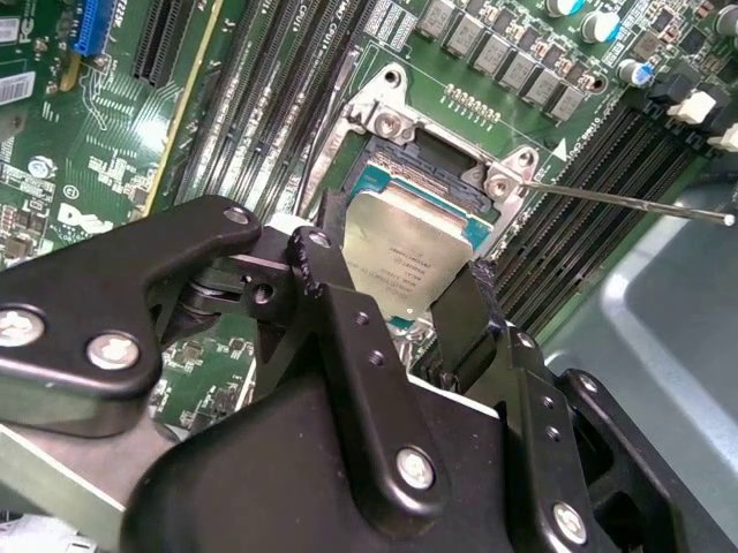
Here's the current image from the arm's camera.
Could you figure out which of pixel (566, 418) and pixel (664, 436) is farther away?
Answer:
pixel (664, 436)
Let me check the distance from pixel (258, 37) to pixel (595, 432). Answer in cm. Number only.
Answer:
14.3
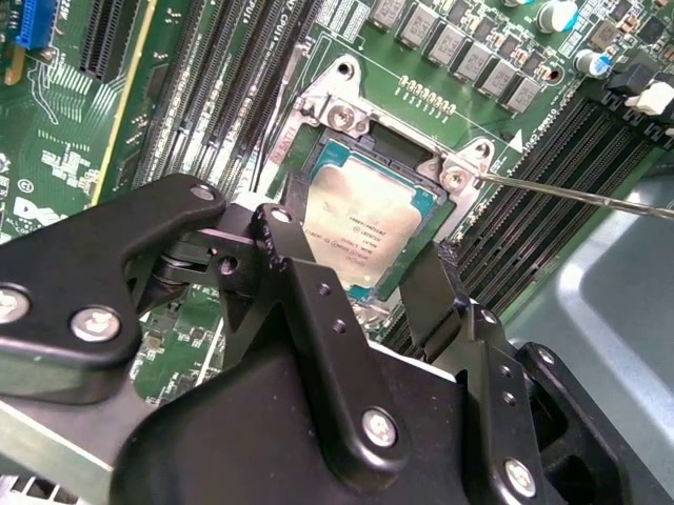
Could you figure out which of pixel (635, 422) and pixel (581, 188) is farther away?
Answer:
pixel (581, 188)
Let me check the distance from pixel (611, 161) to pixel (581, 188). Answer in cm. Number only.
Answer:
1.3
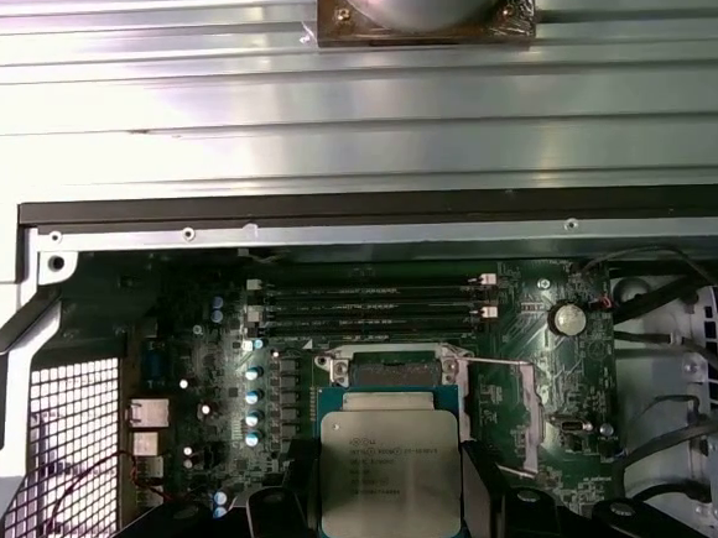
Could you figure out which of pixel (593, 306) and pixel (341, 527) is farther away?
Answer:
pixel (593, 306)
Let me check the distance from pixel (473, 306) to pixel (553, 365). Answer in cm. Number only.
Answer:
6.5
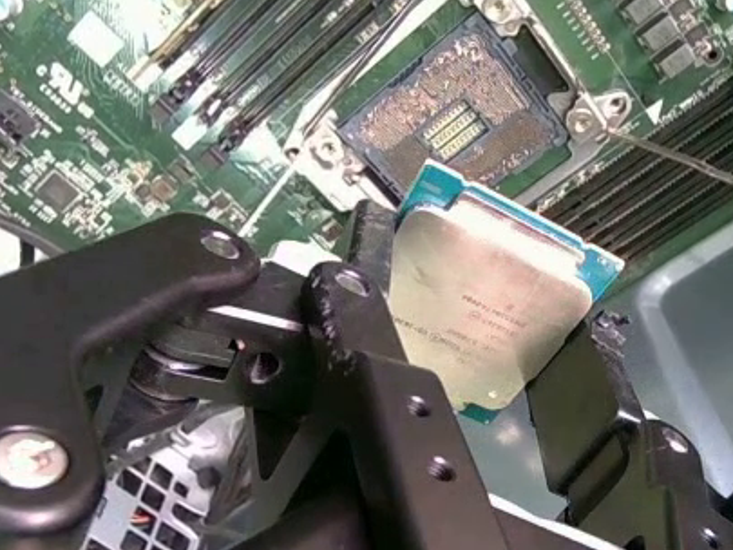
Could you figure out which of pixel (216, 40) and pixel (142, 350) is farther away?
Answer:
pixel (216, 40)
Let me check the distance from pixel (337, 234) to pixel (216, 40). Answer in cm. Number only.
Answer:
7.6
